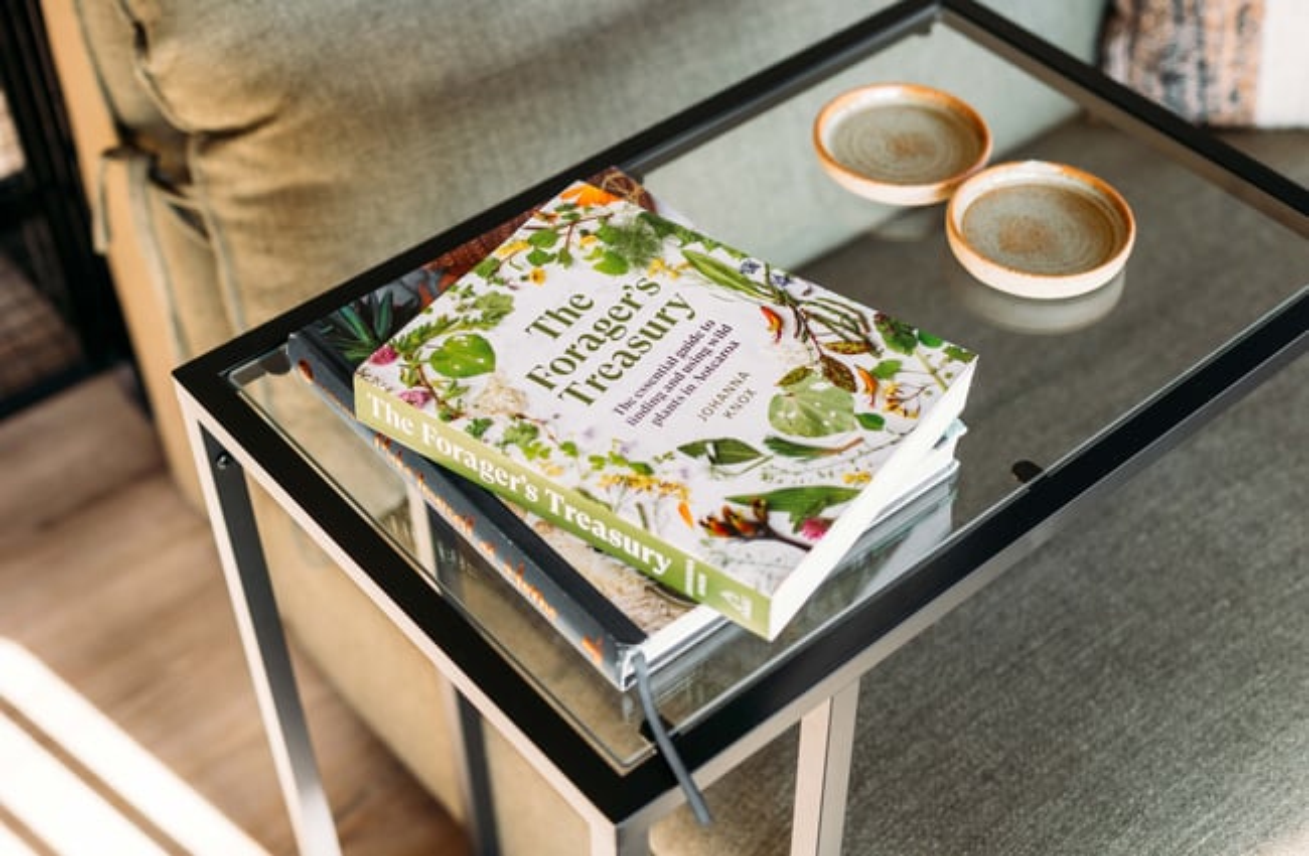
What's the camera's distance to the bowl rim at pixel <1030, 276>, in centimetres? 112.3cm
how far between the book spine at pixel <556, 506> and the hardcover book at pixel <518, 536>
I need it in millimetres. 24mm
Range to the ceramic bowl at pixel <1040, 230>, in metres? 1.156m
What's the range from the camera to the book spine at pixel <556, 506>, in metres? 0.957m
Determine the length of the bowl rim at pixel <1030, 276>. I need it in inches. 3.7in
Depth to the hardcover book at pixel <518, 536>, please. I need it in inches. 38.1in
